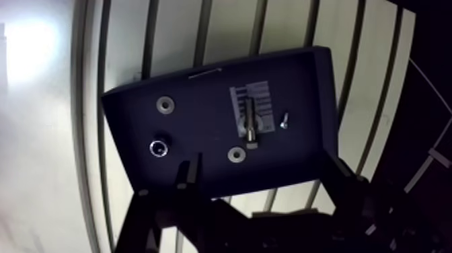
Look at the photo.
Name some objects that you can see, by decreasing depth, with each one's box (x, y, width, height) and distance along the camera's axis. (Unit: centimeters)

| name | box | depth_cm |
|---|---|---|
| metal washer | [227, 147, 19, 16] | 26.0 |
| metal nut | [149, 140, 20, 18] | 25.6 |
| dark blue tray | [102, 47, 236, 150] | 25.2 |
| metal washer | [237, 114, 27, 22] | 24.7 |
| metal washer | [156, 96, 19, 18] | 24.5 |
| small silver screw | [280, 112, 9, 17] | 24.0 |
| metal bolt | [245, 98, 13, 51] | 23.8 |

